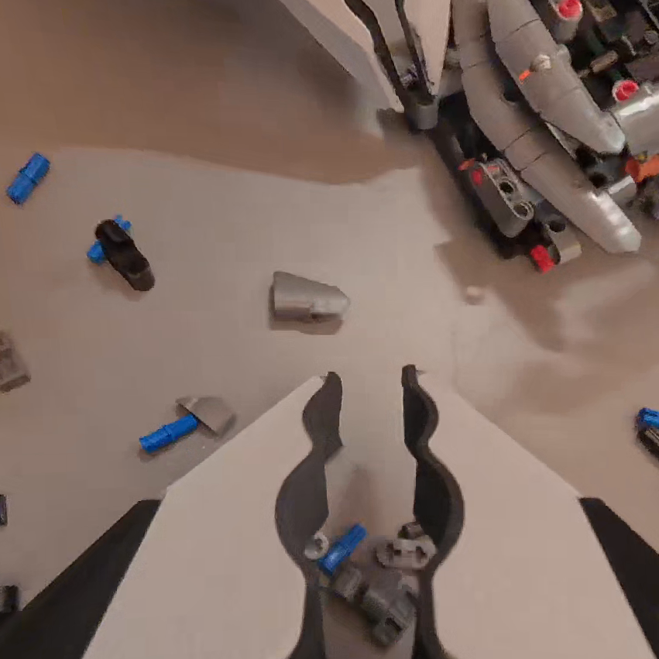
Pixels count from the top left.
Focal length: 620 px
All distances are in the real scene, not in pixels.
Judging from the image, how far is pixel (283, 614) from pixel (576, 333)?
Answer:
0.156 meters
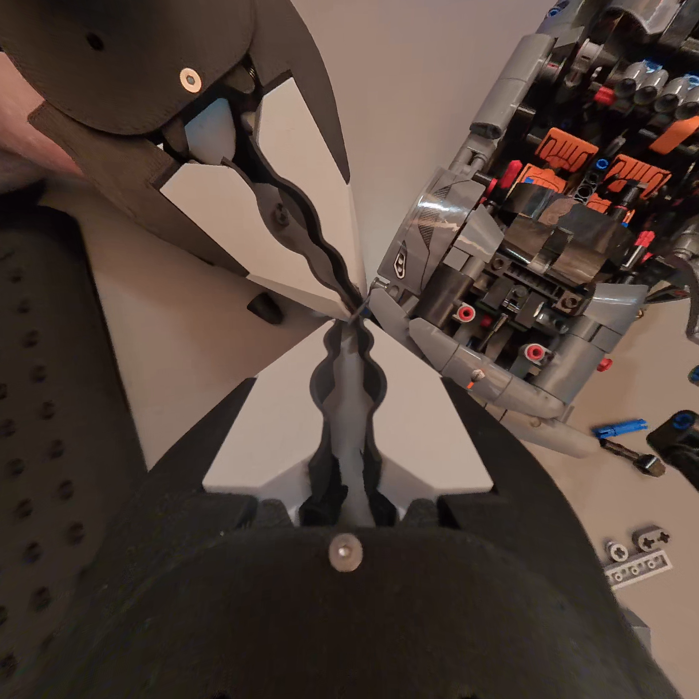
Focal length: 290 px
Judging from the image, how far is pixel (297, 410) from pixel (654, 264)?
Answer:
0.155 meters
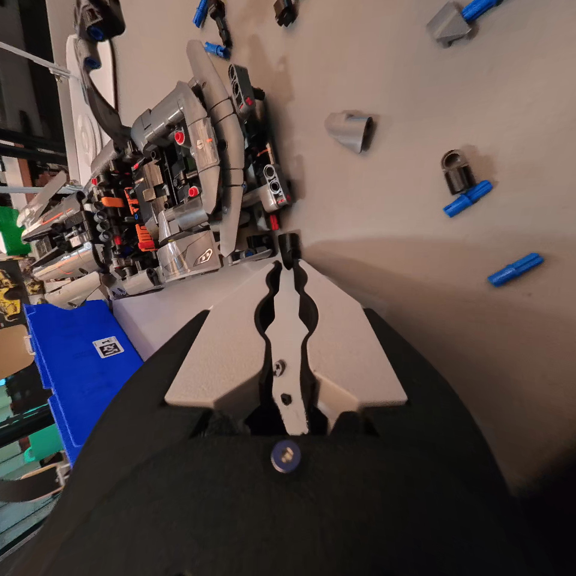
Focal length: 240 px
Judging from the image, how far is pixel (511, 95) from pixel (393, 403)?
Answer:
0.109 meters
